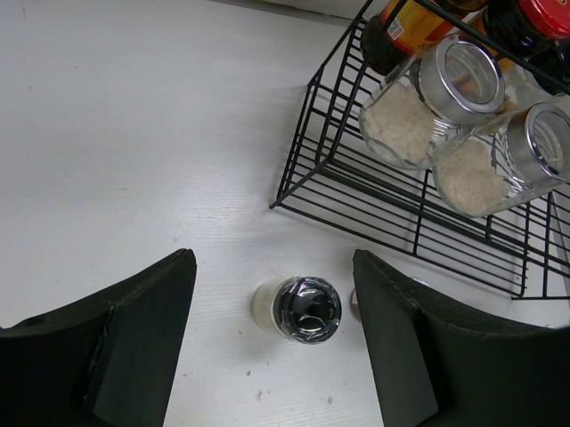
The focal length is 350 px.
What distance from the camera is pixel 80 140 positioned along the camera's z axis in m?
0.39

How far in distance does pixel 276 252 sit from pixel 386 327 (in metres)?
0.34

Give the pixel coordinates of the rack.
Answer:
(347,178)

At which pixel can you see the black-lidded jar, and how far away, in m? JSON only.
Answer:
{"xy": [298, 309], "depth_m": 0.314}

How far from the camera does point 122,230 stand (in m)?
0.38

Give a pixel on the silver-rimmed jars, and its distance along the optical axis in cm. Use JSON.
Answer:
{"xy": [427, 98], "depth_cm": 25.9}

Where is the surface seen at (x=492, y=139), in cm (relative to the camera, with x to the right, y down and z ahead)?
(17.2, -6.7, 29.0)

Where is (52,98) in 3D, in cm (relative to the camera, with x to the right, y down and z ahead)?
(-26.2, -13.5, 38.6)

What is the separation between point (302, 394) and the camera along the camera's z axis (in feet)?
1.35

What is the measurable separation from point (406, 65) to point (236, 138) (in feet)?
0.78

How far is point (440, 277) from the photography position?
1.687ft

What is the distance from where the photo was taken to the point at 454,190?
336mm

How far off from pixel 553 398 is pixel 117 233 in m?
0.40

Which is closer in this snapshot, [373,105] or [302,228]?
[373,105]

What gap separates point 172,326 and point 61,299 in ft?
1.00

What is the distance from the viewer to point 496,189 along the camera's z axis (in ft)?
0.98

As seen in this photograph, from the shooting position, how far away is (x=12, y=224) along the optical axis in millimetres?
349

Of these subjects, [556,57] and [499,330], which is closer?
[499,330]

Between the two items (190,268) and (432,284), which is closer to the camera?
(190,268)

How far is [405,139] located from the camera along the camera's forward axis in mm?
297
